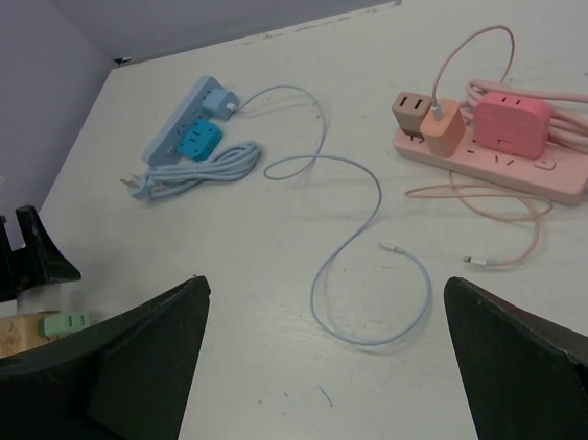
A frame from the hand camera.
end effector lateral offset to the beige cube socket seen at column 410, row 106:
8.3 centimeters right
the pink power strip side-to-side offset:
20.7 centimeters right
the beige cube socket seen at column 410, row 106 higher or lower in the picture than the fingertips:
higher
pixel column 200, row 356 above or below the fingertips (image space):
below
